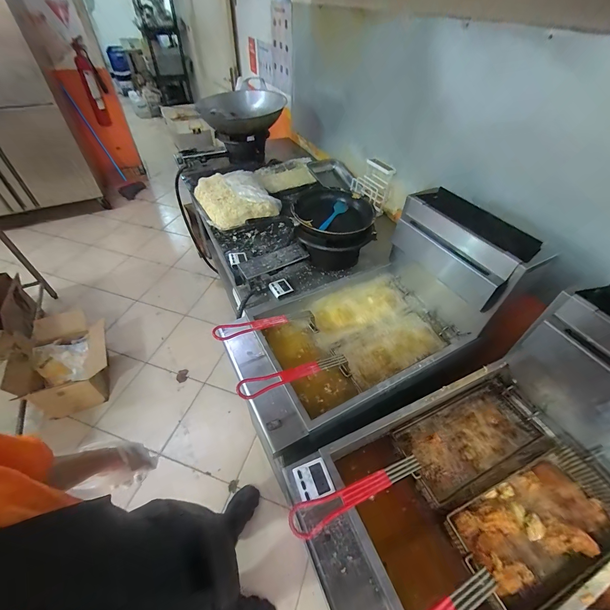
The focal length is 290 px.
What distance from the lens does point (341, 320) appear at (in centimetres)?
92.2

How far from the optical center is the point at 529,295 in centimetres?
83.1

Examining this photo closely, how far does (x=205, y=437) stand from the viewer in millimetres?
1467

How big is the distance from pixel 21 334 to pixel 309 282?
168.0 centimetres

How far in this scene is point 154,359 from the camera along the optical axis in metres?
1.765

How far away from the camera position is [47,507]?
1.035ft

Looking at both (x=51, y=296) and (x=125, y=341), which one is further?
(x=51, y=296)

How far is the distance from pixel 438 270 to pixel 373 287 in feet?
0.715

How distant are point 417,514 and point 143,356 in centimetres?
169.7

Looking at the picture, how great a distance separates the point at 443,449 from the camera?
2.290 feet

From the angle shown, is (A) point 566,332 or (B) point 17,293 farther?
(B) point 17,293

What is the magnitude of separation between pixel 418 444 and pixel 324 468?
0.253m

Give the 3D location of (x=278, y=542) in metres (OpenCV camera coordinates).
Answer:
(-0.104, 0.945, 1.174)

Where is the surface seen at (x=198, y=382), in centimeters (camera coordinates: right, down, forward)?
(-60.4, 43.9, 166.8)

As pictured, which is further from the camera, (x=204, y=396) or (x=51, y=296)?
(x=51, y=296)

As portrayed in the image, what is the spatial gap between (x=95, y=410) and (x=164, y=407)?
0.349m

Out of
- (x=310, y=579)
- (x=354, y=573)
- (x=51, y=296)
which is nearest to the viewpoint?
(x=354, y=573)

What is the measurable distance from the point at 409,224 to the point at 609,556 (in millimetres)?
844

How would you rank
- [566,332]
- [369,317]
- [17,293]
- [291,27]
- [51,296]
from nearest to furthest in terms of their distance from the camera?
[566,332], [369,317], [291,27], [17,293], [51,296]

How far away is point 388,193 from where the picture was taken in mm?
1313

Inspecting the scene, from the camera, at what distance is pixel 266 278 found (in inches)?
41.87

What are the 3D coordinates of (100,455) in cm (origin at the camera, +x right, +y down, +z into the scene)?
(-38.4, 28.4, 55.4)

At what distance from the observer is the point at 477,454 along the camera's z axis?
69.4 cm
